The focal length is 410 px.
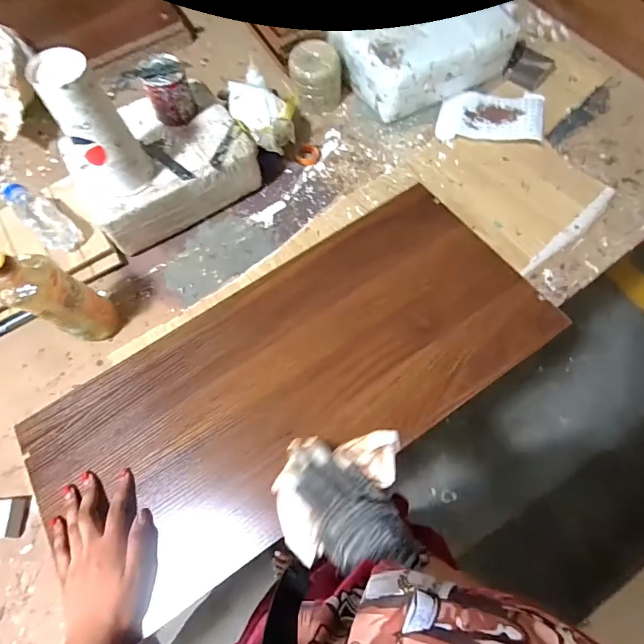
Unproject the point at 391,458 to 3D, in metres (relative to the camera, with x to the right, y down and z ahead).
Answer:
(0.084, 0.166, 0.494)

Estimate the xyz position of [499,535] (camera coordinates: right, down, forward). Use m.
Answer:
(0.555, 0.666, 1.272)

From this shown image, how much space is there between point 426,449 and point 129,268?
1.077 meters

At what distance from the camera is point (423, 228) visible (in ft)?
2.076

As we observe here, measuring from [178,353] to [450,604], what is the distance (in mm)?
467

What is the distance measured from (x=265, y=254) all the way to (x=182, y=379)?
0.242m

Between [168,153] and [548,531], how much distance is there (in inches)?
57.05

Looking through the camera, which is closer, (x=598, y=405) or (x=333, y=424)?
(x=333, y=424)

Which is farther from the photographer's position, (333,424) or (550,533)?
(550,533)

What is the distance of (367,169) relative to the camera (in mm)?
732

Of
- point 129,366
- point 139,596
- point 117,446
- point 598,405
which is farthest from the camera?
point 598,405

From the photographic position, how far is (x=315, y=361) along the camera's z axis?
571 millimetres

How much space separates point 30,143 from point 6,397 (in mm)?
472

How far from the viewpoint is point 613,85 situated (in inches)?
31.43

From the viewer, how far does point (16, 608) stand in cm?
48.2

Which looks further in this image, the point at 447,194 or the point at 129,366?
the point at 447,194

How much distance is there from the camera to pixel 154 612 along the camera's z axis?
1.496 ft

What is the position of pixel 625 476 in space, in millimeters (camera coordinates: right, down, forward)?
(1034, 527, 1387)

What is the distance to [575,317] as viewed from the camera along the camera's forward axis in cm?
157.6

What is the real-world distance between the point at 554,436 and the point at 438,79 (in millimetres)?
1191

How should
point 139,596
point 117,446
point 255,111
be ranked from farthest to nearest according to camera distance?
point 255,111
point 117,446
point 139,596

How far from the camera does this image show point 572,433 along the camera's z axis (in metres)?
1.389

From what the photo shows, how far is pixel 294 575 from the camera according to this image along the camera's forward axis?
0.888ft
